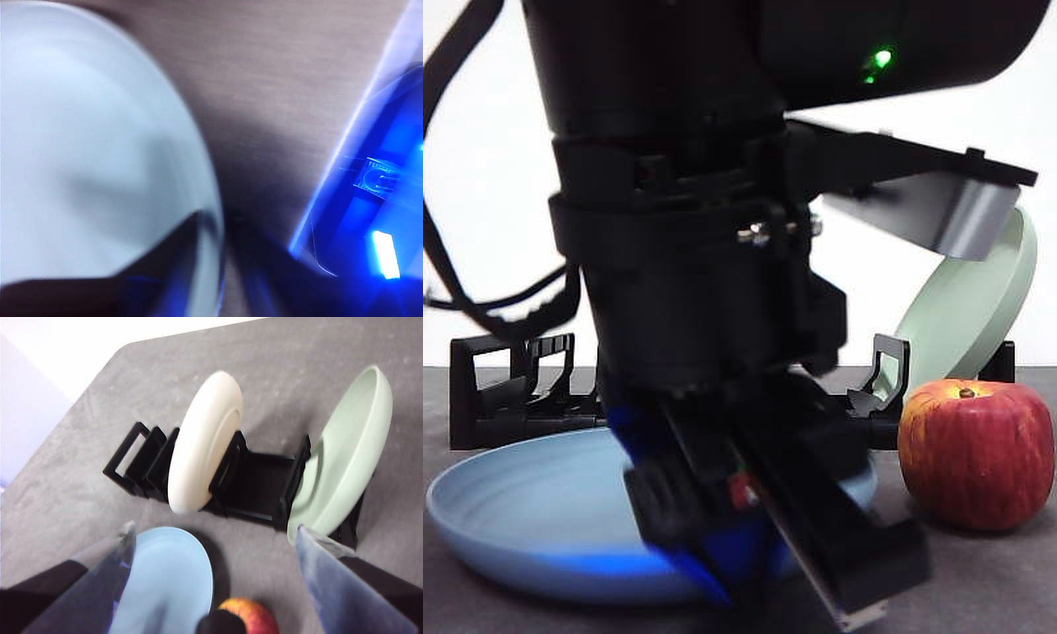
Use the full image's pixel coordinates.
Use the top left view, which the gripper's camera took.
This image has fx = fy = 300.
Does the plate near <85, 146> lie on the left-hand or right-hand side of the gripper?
left
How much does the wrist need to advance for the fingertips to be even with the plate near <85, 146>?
about 2.5 centimetres
